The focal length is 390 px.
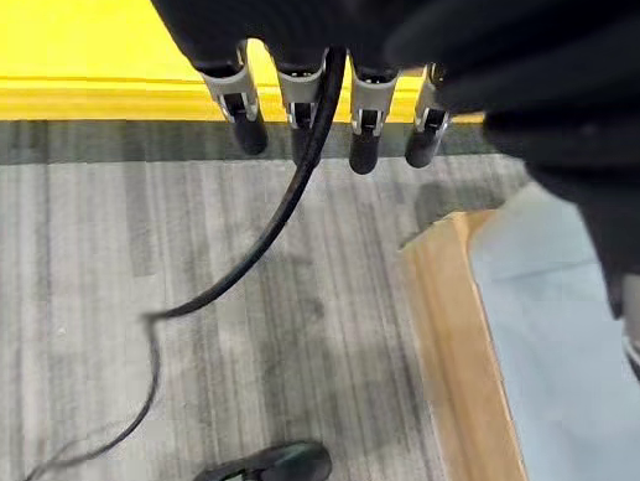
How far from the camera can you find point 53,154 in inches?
23.61

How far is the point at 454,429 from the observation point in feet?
1.847

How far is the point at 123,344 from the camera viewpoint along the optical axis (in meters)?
0.544

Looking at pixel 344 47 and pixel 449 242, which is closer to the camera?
pixel 344 47

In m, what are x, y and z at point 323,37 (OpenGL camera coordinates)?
(0.001, 0.040, -0.080)

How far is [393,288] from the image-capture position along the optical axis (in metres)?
0.620

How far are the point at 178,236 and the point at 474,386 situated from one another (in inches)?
18.83

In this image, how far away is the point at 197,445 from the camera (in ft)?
1.721

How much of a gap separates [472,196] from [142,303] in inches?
22.41

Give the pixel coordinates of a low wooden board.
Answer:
[461,366]

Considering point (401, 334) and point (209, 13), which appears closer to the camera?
point (209, 13)

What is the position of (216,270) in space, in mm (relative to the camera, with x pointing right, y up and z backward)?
(-157, -47, -588)

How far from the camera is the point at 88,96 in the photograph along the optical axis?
0.412m

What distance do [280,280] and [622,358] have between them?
0.430 metres

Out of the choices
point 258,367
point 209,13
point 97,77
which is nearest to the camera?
point 209,13

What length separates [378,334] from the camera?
0.598 m

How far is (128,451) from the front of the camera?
0.510 meters

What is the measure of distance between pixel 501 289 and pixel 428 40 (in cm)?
41.8
